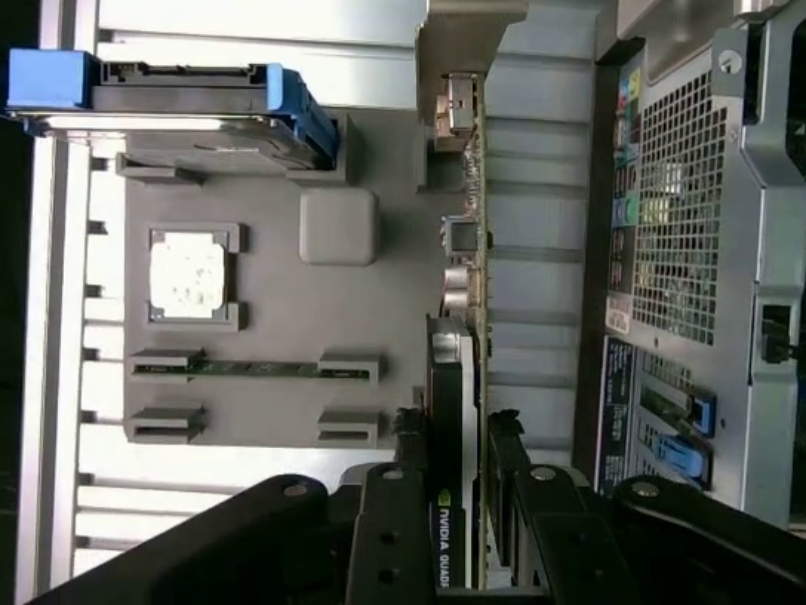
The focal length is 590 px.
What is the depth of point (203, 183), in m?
0.356
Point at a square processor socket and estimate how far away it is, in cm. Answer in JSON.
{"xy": [190, 257], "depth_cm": 34.2}
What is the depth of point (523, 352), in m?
0.365
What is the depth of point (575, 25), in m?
0.360
